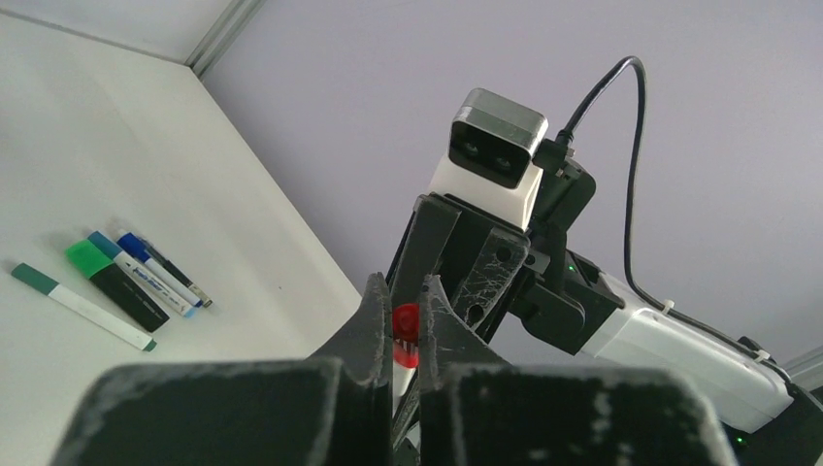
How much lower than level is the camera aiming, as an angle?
Roughly 19°
